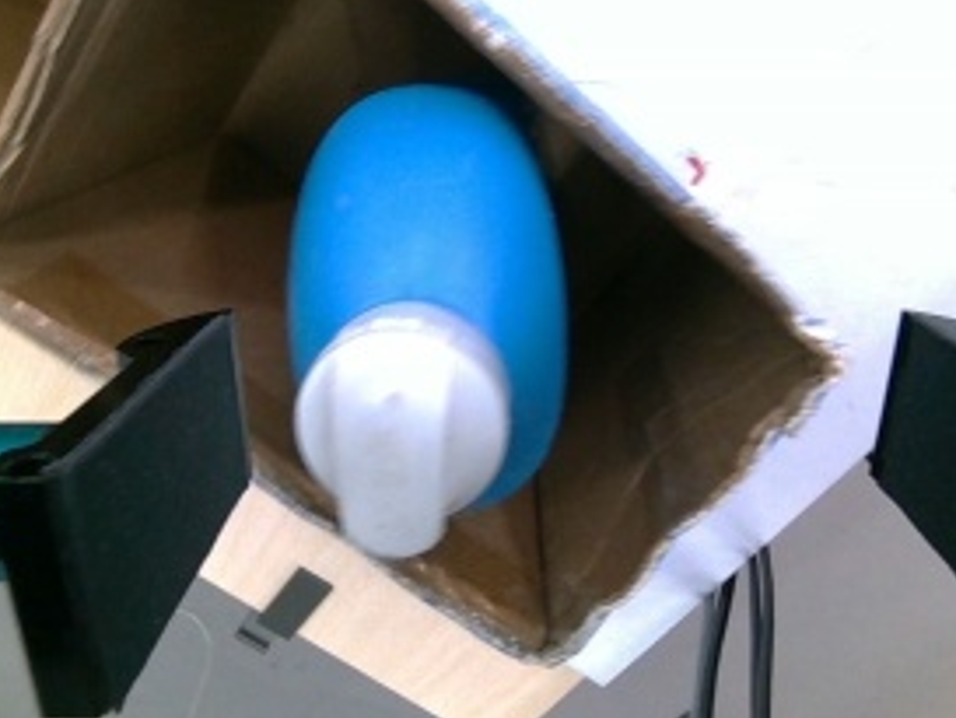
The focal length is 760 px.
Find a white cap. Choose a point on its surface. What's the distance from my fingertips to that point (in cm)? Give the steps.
Where the fingertips would meet: at (563, 375), depth ≈ 11.2 cm
White cap: at (397, 436), depth ≈ 10.9 cm
Forward = object depth - fingertip depth = 10.9 - 11.2 = -0.3 cm
Right of the fingertips ≈ -2.4 cm
Down from the fingertips ≈ 0.8 cm
Straight-line distance = √(forward² + right² + down²) = √((-0.3)² + (-2.4)² + 0.8²) = 2.5 cm
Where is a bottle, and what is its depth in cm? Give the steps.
Pixel: (428, 243)
Edges: (288, 322), (565, 322)
Apparent span = 565 - 288 = 277 px
Real span ≈ 5.2 cm
Distance from the camera = focal length × real span / apparent span = 760 × 5.2 / 277 = 14.3 cm
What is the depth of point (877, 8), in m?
0.27
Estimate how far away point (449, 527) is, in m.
0.19
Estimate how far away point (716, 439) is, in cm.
16.6
